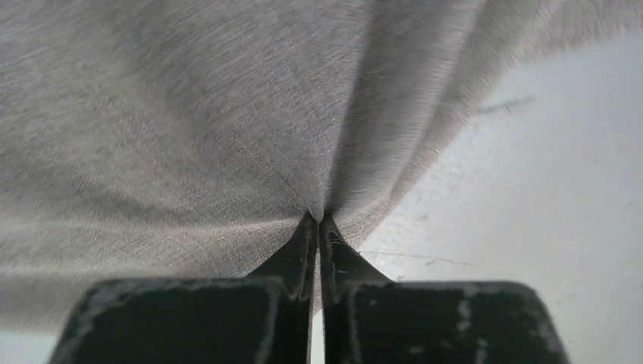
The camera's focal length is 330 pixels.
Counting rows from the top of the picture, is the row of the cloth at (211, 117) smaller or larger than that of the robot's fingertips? The row number is smaller for the cloth at (211, 117).
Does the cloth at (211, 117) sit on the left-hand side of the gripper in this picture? Yep
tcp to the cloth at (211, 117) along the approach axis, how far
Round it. I'd say 1 centimetre.
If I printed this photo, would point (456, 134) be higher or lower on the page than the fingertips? In the photo, point (456, 134) appears higher than the fingertips.
